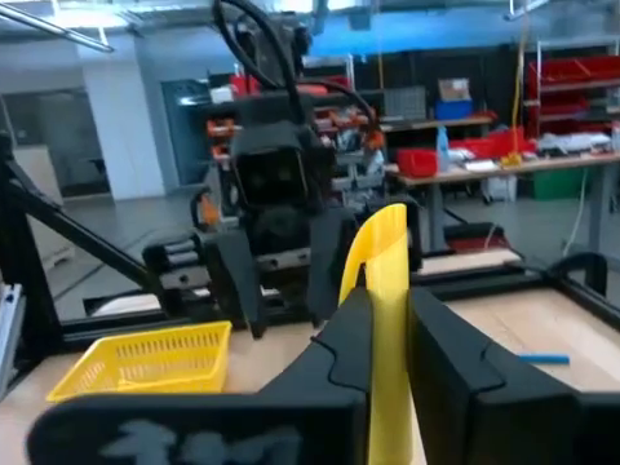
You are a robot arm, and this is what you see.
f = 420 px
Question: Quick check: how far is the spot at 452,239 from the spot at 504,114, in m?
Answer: 2.701 m

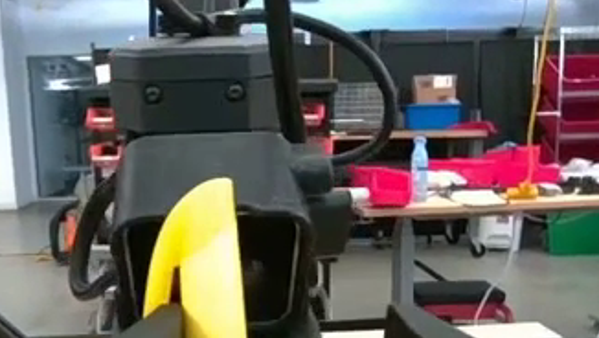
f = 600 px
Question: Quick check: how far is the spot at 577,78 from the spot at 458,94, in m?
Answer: 0.818 m

